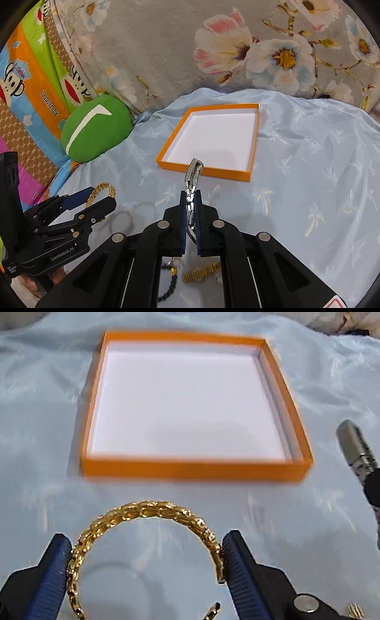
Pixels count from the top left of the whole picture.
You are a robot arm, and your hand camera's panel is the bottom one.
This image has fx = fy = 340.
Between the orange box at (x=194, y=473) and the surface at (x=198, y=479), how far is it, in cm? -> 0.8 cm.
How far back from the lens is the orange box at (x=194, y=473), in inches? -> 11.5 in.
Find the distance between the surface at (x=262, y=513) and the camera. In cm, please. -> 28.6 cm.
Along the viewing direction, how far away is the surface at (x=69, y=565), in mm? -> 113 mm.
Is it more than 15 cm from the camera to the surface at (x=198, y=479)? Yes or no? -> Yes.
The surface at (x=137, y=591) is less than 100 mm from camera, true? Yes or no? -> No.
